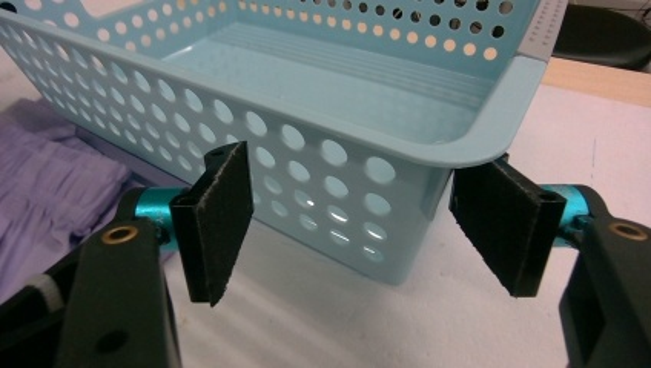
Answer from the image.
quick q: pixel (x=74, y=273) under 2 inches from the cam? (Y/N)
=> N
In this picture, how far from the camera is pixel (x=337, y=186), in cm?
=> The camera is 10.6 centimeters from pixel (x=337, y=186).
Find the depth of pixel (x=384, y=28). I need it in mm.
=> The depth is 272 millimeters.
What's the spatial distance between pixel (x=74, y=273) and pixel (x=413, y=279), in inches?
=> Close to 5.3 inches.
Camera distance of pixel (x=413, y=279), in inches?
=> Looks like 6.3 inches.
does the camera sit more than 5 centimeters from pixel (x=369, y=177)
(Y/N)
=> Y
